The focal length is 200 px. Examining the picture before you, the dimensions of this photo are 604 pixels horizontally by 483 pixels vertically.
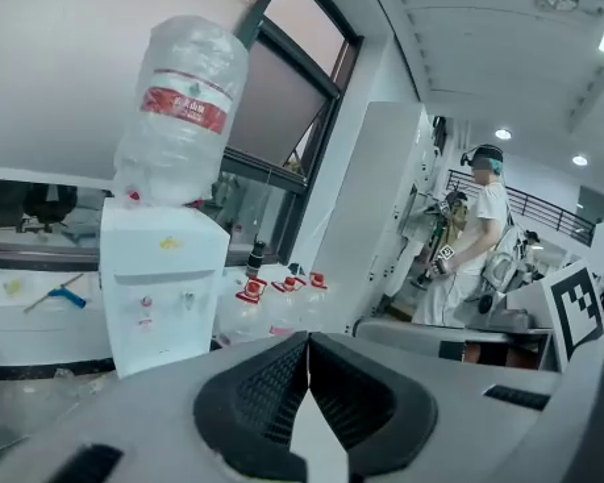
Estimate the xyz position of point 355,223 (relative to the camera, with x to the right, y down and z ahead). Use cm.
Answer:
(37.5, -12.8, 134.6)

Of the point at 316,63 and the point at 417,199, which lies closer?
the point at 316,63

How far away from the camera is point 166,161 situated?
1.209 ft

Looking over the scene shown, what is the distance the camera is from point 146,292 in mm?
402

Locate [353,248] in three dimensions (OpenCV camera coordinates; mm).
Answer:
(356, 47, 1350)

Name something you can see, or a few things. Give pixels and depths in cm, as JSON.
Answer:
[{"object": "dispenser", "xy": [155, 283], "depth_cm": 41.3}]

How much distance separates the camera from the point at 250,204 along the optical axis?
58.57 inches

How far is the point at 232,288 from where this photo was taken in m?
1.108

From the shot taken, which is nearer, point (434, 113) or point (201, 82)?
point (201, 82)

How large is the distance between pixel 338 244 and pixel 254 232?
70.4 centimetres

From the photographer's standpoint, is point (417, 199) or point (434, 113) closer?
point (417, 199)

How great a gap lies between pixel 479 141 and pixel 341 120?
7.590 metres

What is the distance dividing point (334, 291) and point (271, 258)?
62.0cm

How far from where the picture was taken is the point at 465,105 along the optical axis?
1777mm

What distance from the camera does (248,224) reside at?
1.562 m

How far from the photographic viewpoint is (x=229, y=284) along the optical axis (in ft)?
3.735

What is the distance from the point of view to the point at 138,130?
31.5cm

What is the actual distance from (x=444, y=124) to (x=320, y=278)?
7443 millimetres
